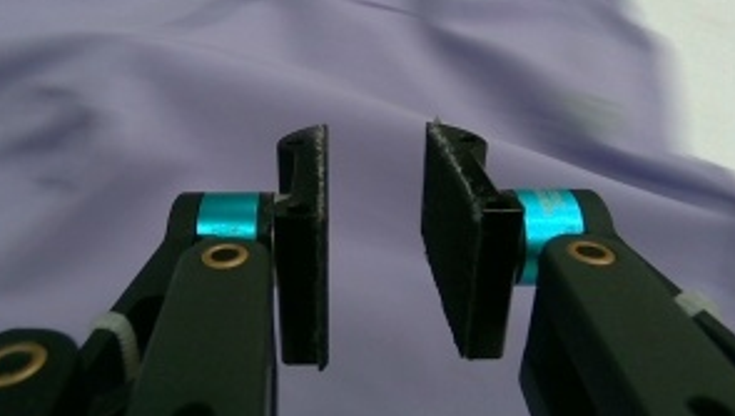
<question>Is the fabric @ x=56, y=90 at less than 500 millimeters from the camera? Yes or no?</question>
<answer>yes</answer>
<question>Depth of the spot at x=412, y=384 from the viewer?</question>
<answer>147 millimeters</answer>
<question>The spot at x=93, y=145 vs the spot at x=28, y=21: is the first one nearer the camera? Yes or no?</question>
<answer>yes</answer>
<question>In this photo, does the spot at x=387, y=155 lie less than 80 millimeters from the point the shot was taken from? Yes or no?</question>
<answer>no</answer>
